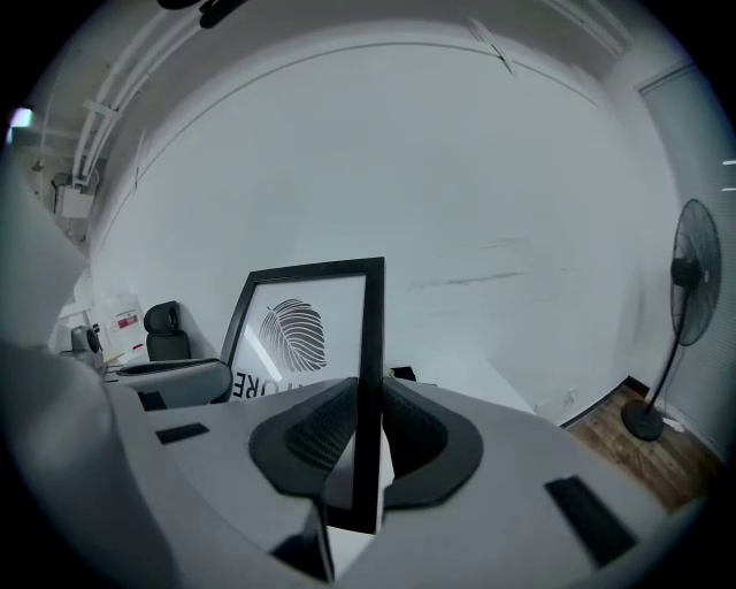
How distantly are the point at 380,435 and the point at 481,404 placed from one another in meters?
0.068

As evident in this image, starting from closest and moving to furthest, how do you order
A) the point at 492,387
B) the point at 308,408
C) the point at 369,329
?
1. the point at 308,408
2. the point at 369,329
3. the point at 492,387

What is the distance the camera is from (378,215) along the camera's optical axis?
19.51 inches

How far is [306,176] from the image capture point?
0.488m

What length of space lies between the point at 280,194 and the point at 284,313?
0.558 metres

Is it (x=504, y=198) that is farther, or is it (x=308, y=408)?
(x=504, y=198)

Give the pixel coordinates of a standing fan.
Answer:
[690,300]

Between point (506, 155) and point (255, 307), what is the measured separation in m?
0.806

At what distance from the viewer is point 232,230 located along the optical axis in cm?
54.0

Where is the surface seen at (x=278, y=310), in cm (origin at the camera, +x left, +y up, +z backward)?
(7.9, -1.5, -14.0)

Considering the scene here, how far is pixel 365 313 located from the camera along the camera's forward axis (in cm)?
12.7

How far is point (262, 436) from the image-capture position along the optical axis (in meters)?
0.045

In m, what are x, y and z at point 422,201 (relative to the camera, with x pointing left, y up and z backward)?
(-0.160, 0.276, -0.476)

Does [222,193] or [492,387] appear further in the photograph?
[222,193]

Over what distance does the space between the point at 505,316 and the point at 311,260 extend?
0.686 m

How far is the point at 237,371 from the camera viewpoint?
0.126 m

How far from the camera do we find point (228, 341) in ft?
0.442

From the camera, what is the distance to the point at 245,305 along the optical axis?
14.5 cm
